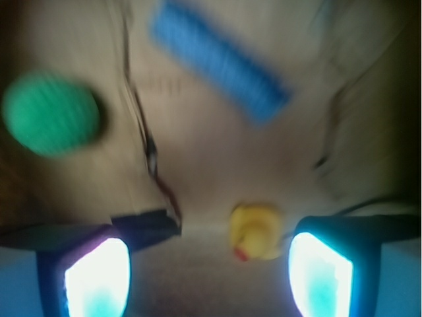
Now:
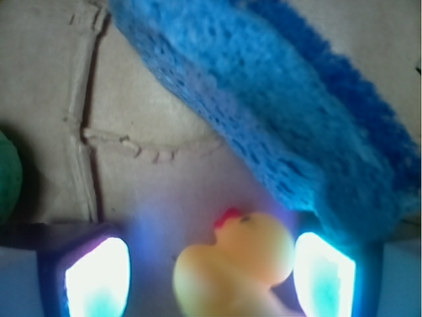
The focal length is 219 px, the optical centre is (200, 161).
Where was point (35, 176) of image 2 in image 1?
[104, 107]
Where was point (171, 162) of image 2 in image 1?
[179, 90]
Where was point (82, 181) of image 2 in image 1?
[133, 106]
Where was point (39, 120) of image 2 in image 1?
[101, 75]
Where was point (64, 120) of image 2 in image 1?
[117, 73]
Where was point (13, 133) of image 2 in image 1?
[85, 84]
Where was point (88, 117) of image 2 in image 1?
[131, 70]
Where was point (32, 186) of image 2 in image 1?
[103, 114]
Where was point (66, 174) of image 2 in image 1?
[123, 104]
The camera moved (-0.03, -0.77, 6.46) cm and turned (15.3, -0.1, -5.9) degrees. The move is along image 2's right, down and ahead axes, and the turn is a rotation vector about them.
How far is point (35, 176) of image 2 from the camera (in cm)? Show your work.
Same point in image 1: (104, 107)
Lens distortion: too large to triangulate
Depth by eye ≈ 7.0 cm
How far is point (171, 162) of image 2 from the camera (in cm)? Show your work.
Same point in image 1: (179, 90)
Lens distortion: small
Without the rotation = (179, 90) rotated by (-15.3, 0.1, 5.9) degrees = (185, 149)
Disparity in x = 185 - 171 = 14 px
Pixels from centre = 185 - 200 = -15 px
Depth = (focal length * move right - pixels from centre * move ahead) / disparity = (219 * (-0.03) - (-15) * 6.46) / 14 = (-6.57 - (-96.9)) / 14 = 90.33 / 14 = 6.5 cm
